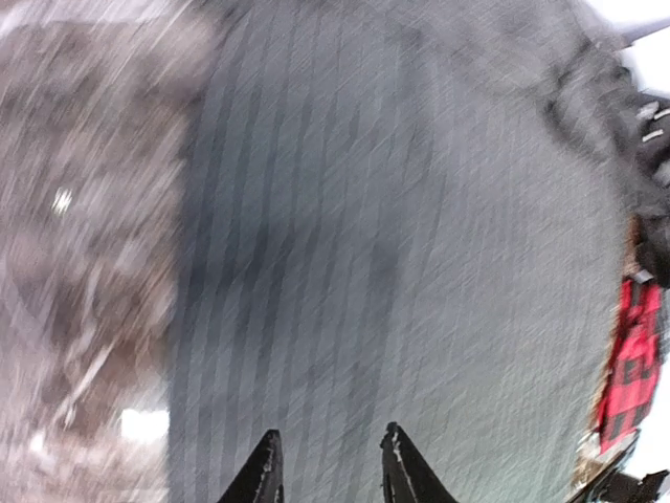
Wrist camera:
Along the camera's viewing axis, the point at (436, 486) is 6.1 cm out.
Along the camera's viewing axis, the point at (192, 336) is 13.8 cm out.
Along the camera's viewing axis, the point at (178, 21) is 12.6 cm out.
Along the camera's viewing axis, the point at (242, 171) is 14.3 cm out.
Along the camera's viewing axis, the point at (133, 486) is 12.6 cm out.
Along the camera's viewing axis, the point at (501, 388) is 22.0 cm out.
